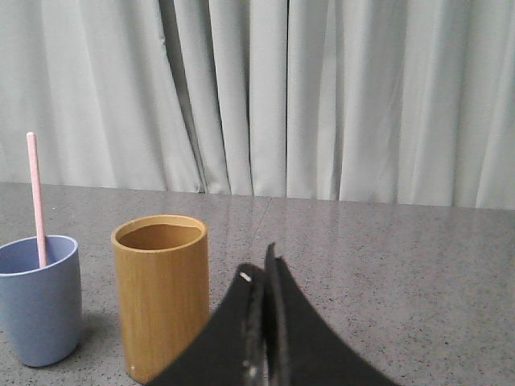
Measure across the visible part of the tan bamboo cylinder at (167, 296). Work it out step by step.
Real size ≈ 7.4 cm
Endpoints: (119, 302), (207, 292)
Size in the image = √((207 - 119)² + (302 - 292)²) = 89 px
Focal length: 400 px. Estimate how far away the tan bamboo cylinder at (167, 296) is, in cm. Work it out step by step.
Depth = focal length · real size / size in the image = 400 · 7.4 / 89 = 33.3 cm
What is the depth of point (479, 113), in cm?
73.0
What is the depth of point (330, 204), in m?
0.787
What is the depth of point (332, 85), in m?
0.769
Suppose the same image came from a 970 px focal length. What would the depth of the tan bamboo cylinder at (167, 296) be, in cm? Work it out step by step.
Depth = focal length · real size / size in the image = 970 · 7.4 / 89 = 80.7 cm
